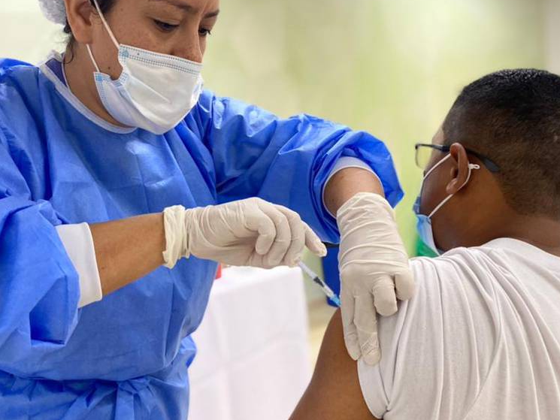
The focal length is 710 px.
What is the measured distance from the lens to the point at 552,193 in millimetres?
967

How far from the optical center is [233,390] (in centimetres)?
193

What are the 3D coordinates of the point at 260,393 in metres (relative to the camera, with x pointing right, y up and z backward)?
(-0.06, -0.52, -2.01)

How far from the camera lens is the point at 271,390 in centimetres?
205

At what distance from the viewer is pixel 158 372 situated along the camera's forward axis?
1036 mm

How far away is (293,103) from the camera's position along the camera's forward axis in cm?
330

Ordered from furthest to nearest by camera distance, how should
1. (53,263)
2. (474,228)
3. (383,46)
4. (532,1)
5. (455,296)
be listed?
(532,1) → (383,46) → (474,228) → (455,296) → (53,263)

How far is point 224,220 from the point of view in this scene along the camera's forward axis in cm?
88

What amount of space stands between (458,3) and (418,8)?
2.12ft

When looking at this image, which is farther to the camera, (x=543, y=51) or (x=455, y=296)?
(x=543, y=51)

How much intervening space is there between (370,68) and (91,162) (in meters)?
2.90

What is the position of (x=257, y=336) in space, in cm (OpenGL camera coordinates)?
(-6, -36, -201)

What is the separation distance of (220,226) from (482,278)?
0.32m

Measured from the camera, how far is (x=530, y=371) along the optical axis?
82cm

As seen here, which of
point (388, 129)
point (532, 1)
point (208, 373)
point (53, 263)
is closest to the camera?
point (53, 263)

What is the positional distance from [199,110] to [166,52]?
0.57 feet

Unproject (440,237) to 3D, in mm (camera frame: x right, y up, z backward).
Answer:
(242, -42, -1078)

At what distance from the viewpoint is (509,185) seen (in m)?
0.96

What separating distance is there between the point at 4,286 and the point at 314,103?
275cm

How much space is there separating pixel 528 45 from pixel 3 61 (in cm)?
642

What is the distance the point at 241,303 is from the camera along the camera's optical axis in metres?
1.95

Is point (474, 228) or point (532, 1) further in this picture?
point (532, 1)

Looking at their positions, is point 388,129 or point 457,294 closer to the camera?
point 457,294
